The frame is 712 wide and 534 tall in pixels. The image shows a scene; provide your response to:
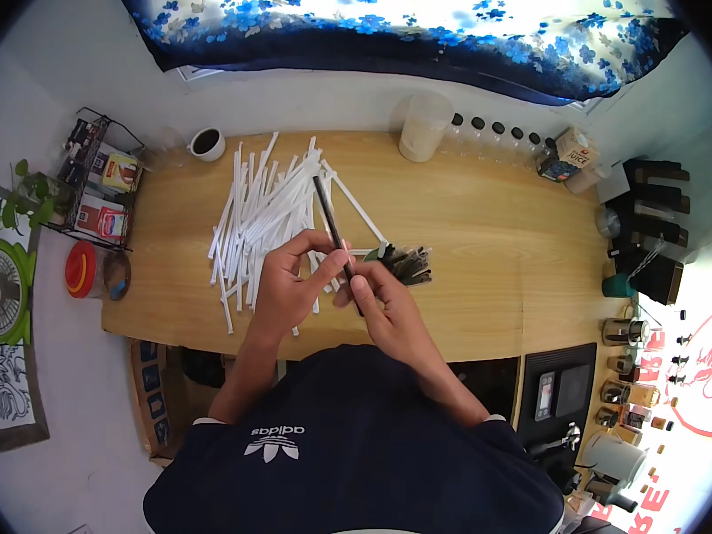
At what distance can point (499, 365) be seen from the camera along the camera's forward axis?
1244 millimetres

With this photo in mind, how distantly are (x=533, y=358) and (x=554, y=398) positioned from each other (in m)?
0.138

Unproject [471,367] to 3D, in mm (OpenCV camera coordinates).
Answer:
(587, 502, 1223)

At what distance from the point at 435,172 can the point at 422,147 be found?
0.078 meters

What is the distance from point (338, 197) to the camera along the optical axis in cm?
59.4

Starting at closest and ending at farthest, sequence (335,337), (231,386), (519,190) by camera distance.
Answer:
(231,386) → (335,337) → (519,190)

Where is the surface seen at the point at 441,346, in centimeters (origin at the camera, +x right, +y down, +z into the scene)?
(18.5, 16.9, 54.9)

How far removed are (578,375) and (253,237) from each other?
2.942ft

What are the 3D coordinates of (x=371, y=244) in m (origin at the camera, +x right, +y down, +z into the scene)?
(0.034, -0.048, 0.585)

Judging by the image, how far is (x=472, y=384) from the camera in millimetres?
1221

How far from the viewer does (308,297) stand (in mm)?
281

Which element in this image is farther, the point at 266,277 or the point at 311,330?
the point at 311,330

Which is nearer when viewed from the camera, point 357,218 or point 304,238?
point 304,238

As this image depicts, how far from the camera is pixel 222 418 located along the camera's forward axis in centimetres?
31.0

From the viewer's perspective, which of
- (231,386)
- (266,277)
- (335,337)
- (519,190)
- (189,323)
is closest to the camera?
(266,277)

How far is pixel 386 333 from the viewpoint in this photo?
0.962 feet

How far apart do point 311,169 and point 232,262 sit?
27.2cm

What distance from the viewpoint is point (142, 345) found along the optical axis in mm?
664

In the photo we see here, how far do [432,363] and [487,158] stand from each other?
23.04 inches

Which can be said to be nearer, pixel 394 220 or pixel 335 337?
pixel 335 337

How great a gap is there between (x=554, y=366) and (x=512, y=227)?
37.0 cm

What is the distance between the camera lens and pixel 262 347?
0.300m

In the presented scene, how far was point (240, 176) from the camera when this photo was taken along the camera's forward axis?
1.947ft
